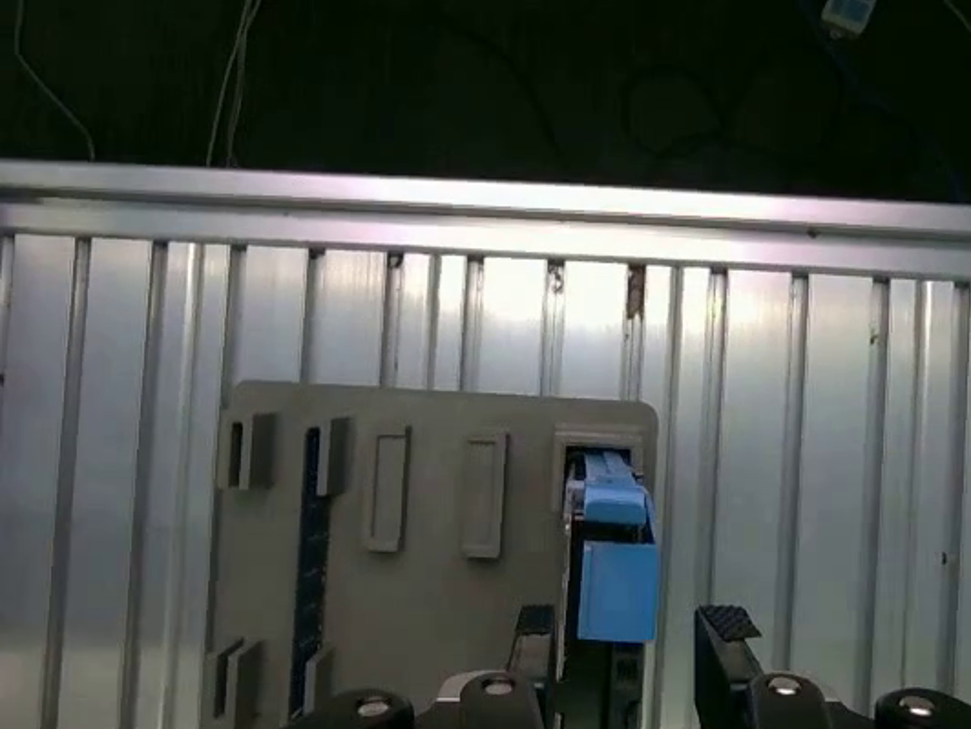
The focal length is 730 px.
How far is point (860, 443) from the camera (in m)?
0.351
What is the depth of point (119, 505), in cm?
35.7
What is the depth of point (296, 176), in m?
0.359
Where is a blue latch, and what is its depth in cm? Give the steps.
Pixel: (617, 570)
Edge pixels: (582, 545), (655, 548)
Apparent size = √((655 − 582)² + (548 − 545)²) = 73 px
Physical size ≈ 2.0 cm
Distance from the camera = focal length × physical size ÷ apparent size = 730 × 2.0 ÷ 73 = 20.0 cm
